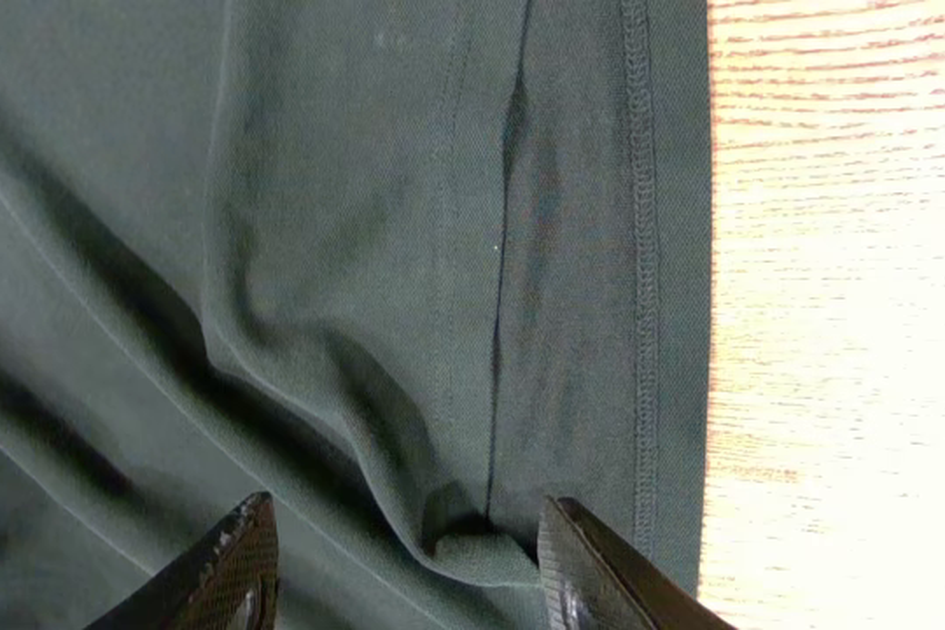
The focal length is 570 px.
[request] What lateral correction lines the TCP up with the garment @ (289, 251), in meters? Digits only. Count right as positive.
[reply] -0.046
[request] Approach-axis distance from fingertips to the garment @ (289, 251), please. Report lengths in meters. Digits only.
[reply] 0.115
[request] how much up/down does the arm need to go, in the end effector's frame, to face the garment @ (289, 251) straight on
Report lengths in meters. Digits only. Positive means up.
[reply] +0.009
